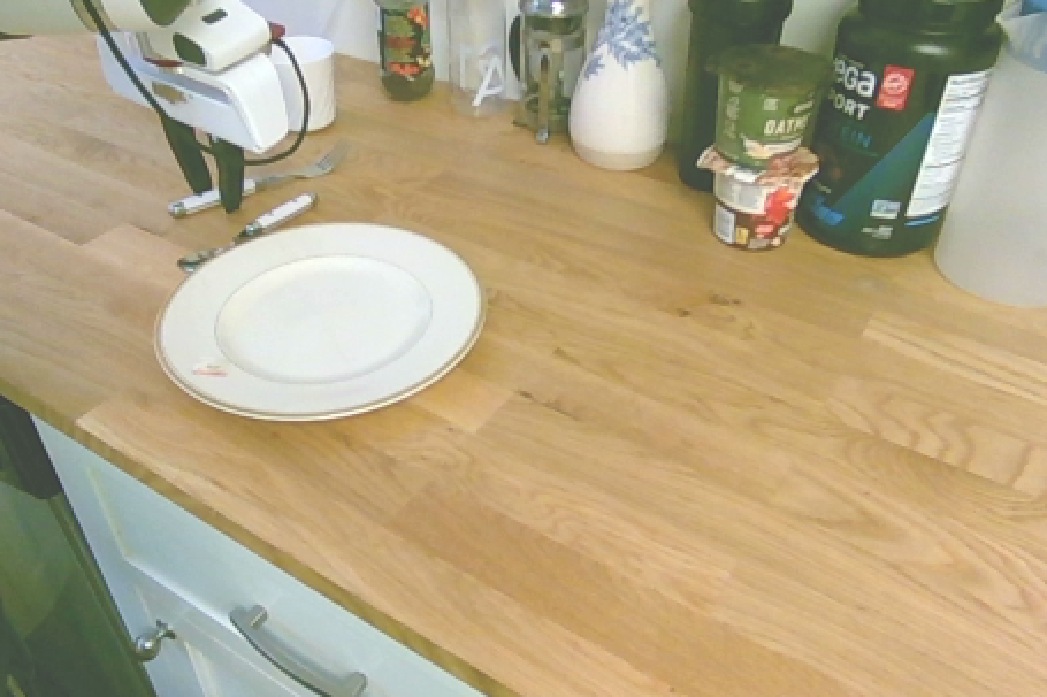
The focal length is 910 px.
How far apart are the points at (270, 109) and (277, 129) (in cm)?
2.0
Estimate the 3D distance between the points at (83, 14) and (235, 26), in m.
0.131
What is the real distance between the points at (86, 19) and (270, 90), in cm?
15.9
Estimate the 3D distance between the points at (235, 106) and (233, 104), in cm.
0.4
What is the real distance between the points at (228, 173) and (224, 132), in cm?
5.7
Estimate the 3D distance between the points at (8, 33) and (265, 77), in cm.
18.6
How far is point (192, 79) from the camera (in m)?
0.758
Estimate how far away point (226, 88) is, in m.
0.720
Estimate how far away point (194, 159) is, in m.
0.865
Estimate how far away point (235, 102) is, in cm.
72.7
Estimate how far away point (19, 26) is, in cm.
62.1
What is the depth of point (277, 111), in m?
0.756
